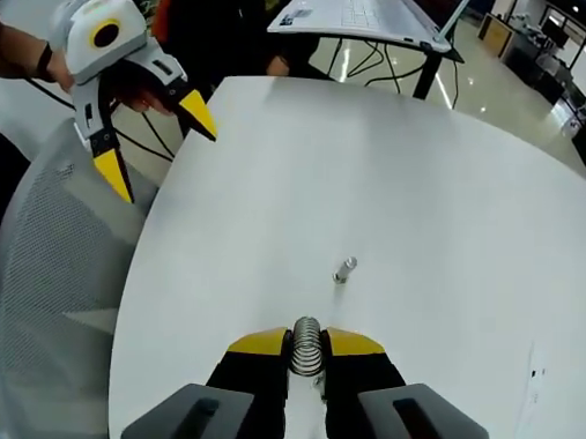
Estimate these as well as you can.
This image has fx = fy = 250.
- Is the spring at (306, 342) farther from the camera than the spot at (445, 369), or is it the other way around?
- the spot at (445, 369)
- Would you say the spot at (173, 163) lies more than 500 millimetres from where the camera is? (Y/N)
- N
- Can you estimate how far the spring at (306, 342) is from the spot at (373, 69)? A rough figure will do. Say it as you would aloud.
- two thousand twenty-three millimetres
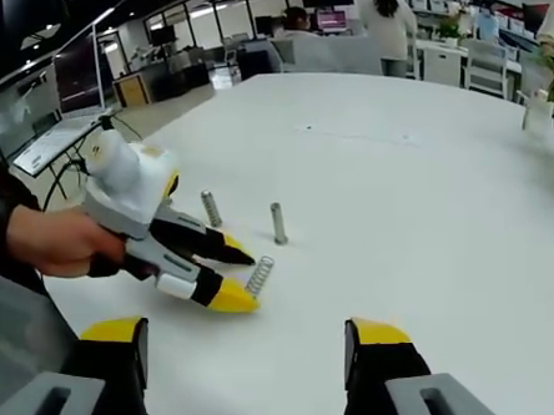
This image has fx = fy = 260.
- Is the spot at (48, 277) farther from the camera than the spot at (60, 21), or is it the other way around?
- the spot at (60, 21)
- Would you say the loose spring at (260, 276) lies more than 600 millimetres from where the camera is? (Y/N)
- N
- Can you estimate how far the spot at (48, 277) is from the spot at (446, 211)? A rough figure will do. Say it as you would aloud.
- six hundred fifty millimetres
